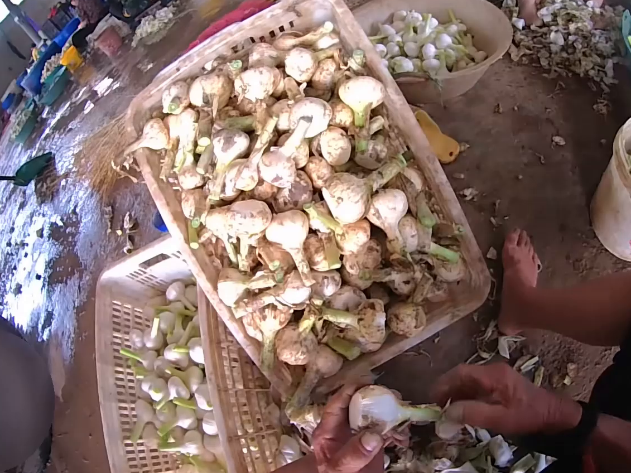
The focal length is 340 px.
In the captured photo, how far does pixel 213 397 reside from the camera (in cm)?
46.8

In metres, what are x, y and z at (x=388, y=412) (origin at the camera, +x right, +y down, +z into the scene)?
(0.059, 0.155, 0.267)

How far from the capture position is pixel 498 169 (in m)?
0.77

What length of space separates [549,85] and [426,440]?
1.06 m

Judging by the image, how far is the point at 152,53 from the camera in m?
2.14

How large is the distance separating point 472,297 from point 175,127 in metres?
0.50

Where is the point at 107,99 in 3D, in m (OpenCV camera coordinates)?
(-1.619, -1.022, 2.087)

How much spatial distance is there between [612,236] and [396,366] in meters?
0.57

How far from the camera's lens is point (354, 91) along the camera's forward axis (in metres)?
0.40

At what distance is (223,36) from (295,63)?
11.9 centimetres

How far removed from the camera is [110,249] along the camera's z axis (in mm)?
1239

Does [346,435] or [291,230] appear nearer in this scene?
[346,435]

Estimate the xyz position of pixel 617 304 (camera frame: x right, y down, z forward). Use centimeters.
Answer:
(36.4, 8.1, 29.1)

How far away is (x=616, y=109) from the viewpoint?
0.71 m

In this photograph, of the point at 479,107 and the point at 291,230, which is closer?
the point at 291,230

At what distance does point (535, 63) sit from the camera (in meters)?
0.85

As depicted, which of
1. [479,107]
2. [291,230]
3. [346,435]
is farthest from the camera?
[479,107]

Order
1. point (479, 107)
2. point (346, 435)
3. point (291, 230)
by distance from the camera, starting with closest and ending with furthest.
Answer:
1. point (346, 435)
2. point (291, 230)
3. point (479, 107)

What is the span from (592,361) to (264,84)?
79.4 cm

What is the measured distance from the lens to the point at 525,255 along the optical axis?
0.62m

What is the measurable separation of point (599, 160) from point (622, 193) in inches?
13.09

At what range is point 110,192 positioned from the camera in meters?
1.38
